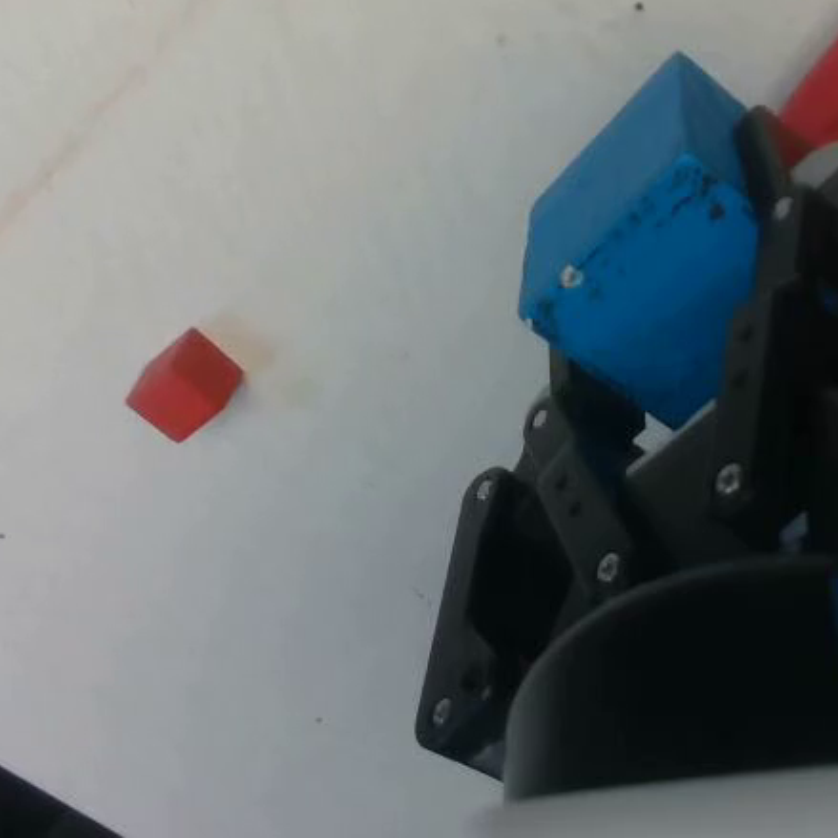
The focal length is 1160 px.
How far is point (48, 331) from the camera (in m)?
0.489
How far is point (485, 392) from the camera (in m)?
0.483
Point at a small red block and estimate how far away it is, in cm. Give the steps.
Pixel: (189, 380)
Endpoints: (153, 425), (217, 347)
Apparent size = √((217 − 153)² + (425 − 347)²) = 101 px
Physical size ≈ 4.1 cm
Depth = focal length × physical size / apparent size = 1160 × 4.1 / 101 = 47.1 cm
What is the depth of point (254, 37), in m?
0.405
